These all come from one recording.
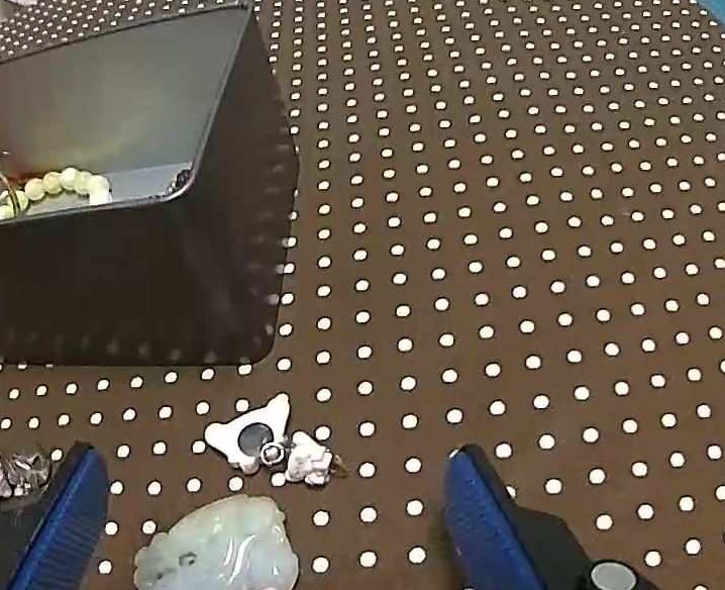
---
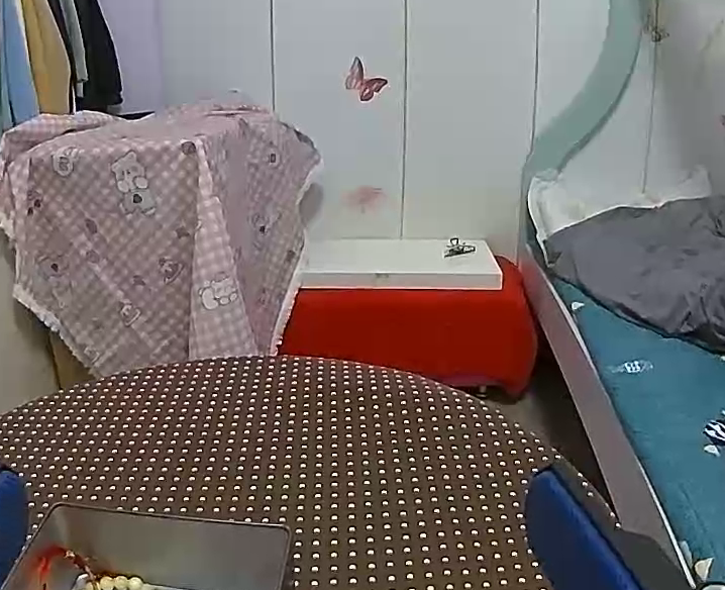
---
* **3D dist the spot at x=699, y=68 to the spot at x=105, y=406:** 189 centimeters
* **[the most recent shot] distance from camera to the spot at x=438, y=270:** 167 centimeters
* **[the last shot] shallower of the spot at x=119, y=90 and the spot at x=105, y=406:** The spot at x=105, y=406
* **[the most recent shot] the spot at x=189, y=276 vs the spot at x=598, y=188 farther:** The spot at x=598, y=188
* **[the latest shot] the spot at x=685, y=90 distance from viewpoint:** 168 centimeters
